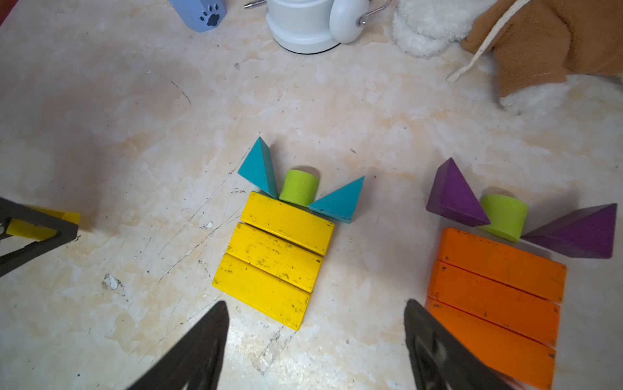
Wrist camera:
Question: How far is the blue figurine at pixel (x=202, y=14) displaced sideways from the gripper fingers? Report lengths in millimeters. Reply in plain English.
Answer: It's 142 millimetres left.

Question: How far is the teddy bear at pixel (x=548, y=39) displaced sideways from the gripper fingers? Report lengths in millimeters. Reply in plain English.
Answer: It's 193 millimetres right.

Question: How far is the yellow block at pixel (x=271, y=295) displaced sideways from the gripper fingers? Report lengths in millimeters. Reply in plain English.
Answer: It's 38 millimetres left.

